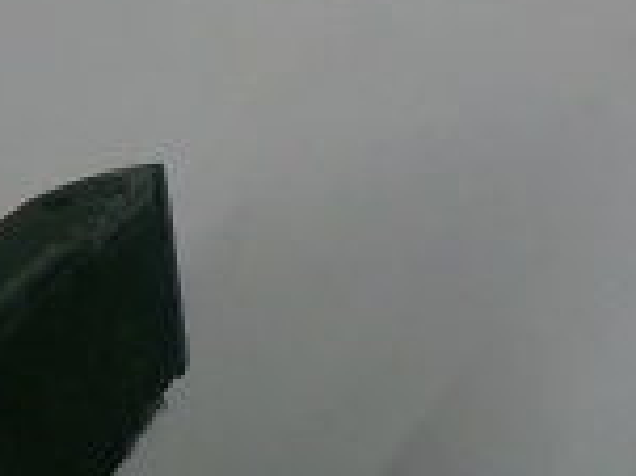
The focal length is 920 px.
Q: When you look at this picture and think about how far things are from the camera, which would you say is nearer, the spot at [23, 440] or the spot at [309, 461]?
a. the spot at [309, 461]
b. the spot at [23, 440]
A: b
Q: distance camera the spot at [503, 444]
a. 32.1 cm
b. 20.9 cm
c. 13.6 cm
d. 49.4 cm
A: c
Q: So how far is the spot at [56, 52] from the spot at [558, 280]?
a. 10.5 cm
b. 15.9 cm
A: a
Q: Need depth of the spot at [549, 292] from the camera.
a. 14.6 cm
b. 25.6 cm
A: a
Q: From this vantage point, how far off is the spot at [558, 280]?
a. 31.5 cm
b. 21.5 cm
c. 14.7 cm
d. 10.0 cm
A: c
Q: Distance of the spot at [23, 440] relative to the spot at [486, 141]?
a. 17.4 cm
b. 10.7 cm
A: b
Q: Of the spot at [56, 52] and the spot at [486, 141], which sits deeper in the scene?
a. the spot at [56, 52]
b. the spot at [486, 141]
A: a
